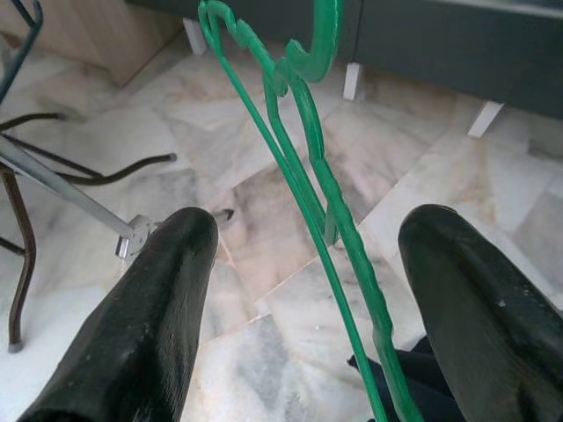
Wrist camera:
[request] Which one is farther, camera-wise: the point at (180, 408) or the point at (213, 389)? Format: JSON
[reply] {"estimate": "point at (213, 389)"}
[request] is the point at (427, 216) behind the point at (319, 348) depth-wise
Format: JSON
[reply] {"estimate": false}
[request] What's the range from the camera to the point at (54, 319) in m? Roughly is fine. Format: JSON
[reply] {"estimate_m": 0.81}
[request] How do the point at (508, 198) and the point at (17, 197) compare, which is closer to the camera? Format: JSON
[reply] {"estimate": "point at (17, 197)"}
